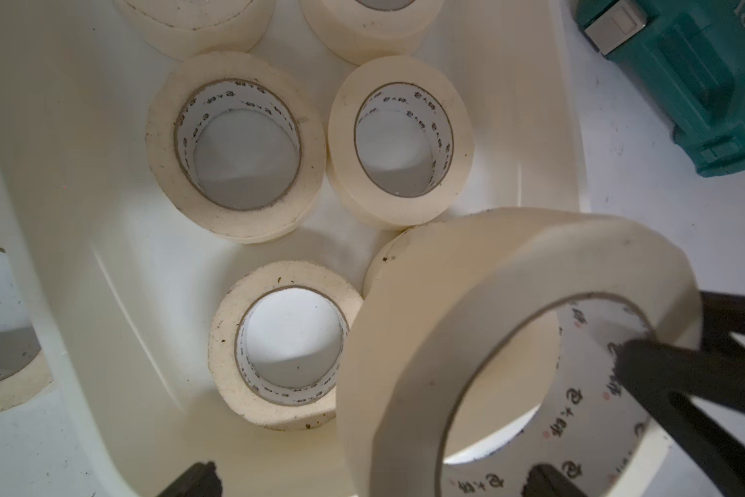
With fingertips that can travel 45 centimetres in a straight line, would the gripper manage to reach the top roll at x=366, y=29?
A. No B. Yes
-> B
to avoid bumping into the cream art tape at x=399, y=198, should the gripper go left or right?
A. right B. left
-> B
Relative to the photo, should the top roll be pushed down or up so it arrives at the cream art tape?
A. up B. down
-> B
